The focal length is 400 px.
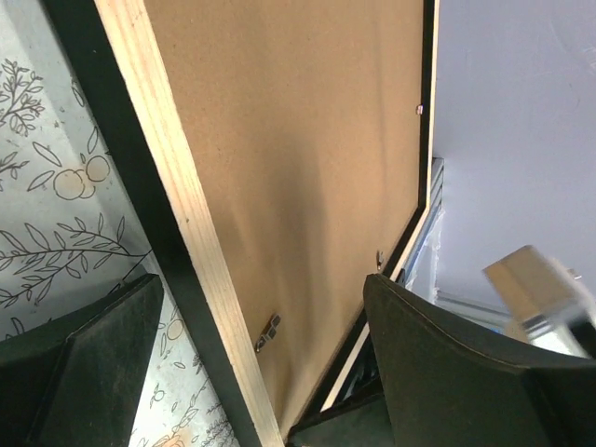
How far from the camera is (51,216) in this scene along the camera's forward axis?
109 mm

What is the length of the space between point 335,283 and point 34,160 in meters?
0.22

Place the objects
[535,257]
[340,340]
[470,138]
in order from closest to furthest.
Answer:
[535,257] < [340,340] < [470,138]

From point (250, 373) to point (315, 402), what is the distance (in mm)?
127

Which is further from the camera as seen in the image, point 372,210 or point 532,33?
point 532,33

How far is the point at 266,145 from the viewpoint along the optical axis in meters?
0.18

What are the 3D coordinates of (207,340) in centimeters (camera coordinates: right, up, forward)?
(-3.9, -4.9, 16.6)

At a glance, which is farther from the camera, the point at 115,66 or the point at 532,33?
the point at 532,33

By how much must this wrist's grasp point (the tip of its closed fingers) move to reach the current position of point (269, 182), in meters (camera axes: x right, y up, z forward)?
(-0.001, 0.040, 0.044)

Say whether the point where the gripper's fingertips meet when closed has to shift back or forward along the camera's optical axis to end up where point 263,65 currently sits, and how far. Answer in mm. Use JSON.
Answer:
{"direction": "forward", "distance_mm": 24}

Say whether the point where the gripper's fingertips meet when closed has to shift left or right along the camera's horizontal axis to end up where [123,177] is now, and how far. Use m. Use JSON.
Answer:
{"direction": "left", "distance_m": 0.044}

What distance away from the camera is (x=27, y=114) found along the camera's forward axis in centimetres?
9.9

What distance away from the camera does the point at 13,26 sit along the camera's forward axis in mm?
93

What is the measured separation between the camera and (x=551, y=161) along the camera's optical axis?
53.6cm

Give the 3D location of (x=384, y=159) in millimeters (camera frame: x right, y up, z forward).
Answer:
(72, 54, 345)

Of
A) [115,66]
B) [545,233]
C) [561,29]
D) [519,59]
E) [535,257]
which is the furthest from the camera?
[545,233]

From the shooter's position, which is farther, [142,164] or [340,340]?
[340,340]

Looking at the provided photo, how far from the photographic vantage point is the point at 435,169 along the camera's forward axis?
22.98 inches

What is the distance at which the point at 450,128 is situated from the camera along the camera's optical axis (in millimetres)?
565

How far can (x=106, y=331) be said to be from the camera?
9.4cm

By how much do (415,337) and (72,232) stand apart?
102 millimetres

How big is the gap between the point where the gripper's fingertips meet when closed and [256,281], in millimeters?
48

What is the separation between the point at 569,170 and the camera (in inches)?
20.98

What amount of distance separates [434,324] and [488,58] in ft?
1.61

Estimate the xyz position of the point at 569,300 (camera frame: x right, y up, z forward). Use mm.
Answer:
(97, -28, 150)

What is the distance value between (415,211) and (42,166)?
43.3 cm

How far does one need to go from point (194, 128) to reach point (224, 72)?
0.090 feet
